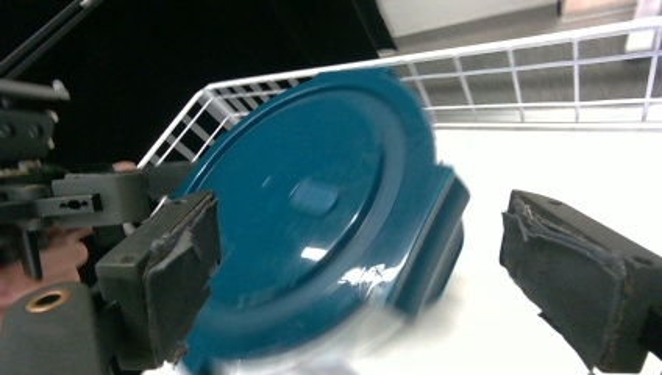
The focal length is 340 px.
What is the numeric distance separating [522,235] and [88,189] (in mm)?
234

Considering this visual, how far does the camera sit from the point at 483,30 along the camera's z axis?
2.177 ft

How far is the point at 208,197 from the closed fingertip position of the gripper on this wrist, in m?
0.05

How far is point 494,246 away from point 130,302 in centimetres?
34.3

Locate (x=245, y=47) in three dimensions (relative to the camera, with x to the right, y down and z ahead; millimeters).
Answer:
(-239, -401, 964)

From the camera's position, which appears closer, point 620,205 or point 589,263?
point 589,263

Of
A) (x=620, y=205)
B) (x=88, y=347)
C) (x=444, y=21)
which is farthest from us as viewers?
(x=444, y=21)

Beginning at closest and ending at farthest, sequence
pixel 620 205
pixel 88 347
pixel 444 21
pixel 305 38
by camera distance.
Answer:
pixel 88 347 < pixel 620 205 < pixel 444 21 < pixel 305 38

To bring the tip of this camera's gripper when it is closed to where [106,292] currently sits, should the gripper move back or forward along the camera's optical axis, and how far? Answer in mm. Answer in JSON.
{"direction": "back", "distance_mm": 49}

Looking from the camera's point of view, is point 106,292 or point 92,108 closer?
point 106,292

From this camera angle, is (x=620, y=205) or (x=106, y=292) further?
(x=620, y=205)

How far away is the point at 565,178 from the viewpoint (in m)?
0.33

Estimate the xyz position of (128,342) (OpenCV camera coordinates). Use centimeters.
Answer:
(-3.9, 3.0, 6.6)

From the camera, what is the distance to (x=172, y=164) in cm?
23.2

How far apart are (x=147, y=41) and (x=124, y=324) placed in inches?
35.47

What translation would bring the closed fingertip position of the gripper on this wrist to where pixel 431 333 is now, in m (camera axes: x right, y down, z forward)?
(0.089, 0.131, 0.211)

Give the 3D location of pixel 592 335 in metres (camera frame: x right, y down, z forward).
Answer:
(0.052, 0.029, 0.066)

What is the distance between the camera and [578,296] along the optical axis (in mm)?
69

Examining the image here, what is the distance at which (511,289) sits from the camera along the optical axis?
0.31 m

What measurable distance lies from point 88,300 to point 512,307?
32.9 centimetres

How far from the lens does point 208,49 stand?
35.05 inches

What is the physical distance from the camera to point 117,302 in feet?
0.21

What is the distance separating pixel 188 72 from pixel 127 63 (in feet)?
0.46

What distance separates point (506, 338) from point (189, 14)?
932 mm

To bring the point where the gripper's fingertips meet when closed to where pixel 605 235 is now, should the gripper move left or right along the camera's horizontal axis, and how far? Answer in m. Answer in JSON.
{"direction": "right", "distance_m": 0.047}

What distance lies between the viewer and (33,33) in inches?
25.54

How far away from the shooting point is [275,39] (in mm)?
1023
